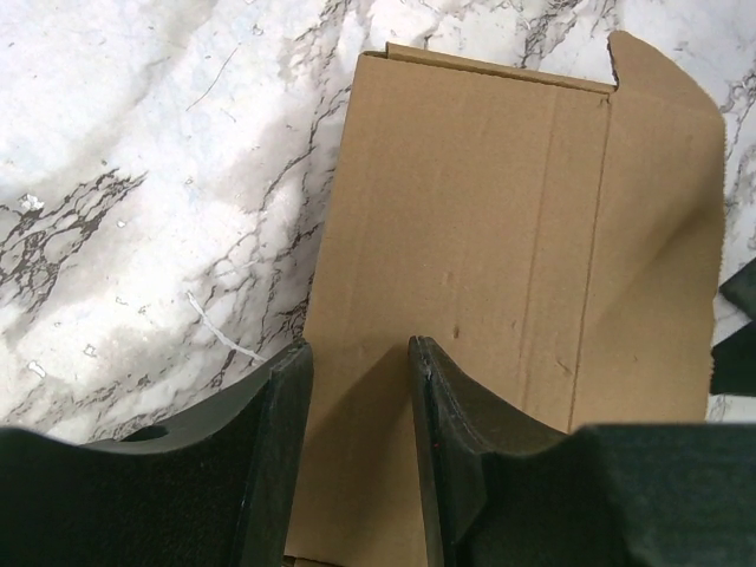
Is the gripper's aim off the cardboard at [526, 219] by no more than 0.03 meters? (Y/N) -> N
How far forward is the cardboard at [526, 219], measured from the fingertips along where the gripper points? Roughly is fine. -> approximately 0.04 meters
